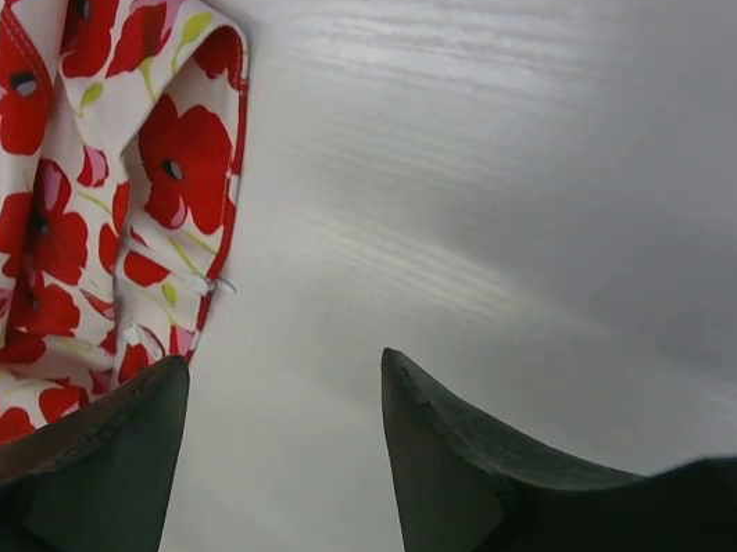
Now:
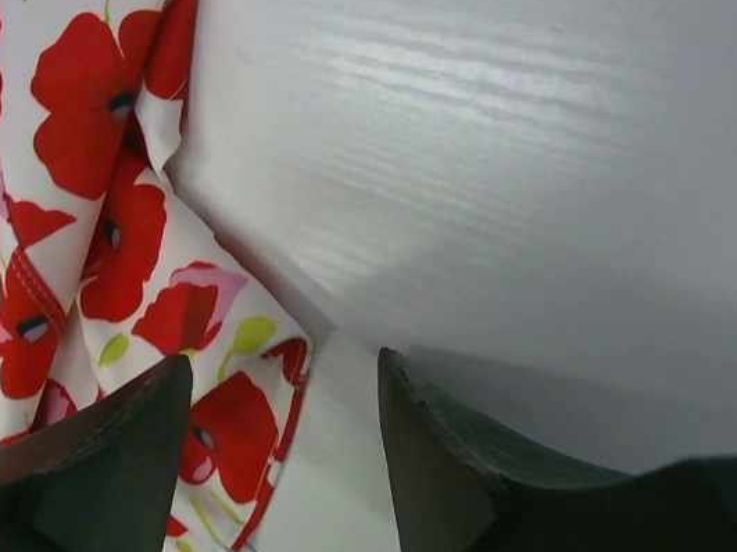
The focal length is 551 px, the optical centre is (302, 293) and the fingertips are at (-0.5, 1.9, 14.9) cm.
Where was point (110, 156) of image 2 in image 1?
out of view
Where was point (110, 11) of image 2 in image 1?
out of view
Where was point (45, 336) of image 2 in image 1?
[35, 93]
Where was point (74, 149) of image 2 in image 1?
out of view
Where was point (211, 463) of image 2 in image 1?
[183, 203]
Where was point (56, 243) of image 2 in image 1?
[37, 4]
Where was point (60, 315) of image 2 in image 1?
[47, 79]
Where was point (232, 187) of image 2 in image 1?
out of view
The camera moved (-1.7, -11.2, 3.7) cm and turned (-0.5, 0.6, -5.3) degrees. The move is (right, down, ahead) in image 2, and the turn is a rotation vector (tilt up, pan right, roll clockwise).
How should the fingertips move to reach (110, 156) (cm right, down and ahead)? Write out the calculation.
Match in image 1: out of view, so can't triangulate
Depth ~ 17.5 cm
Right of the camera = (x - centre x) * depth / focal length = (110 - 302) * 17.5 / 551 = -6.1 cm
Down from the camera = (y - centre y) * depth / focal length = (156 - 293) * 17.5 / 551 = -4.4 cm
From the fingertips = (right, down, depth) - fingertips = (-6.1, -4.4, 17.5) - (-0.5, 1.9, 14.9) = (-5.6, -6.3, 2.6) cm
Would closing now pinch that exact spot? no
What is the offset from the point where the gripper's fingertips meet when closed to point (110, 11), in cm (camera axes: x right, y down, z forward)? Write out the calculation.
Match in image 1: out of view, so can't triangulate
Depth ~ 16.1 cm
Right of the camera ~ -5.7 cm
Down from the camera ~ -8.4 cm
From the fingertips = (right, down, depth) - fingertips = (-5.7, -8.4, 16.1) - (-0.5, 1.9, 14.9) = (-5.2, -10.3, 1.2) cm
Would closing now pinch that exact spot? no
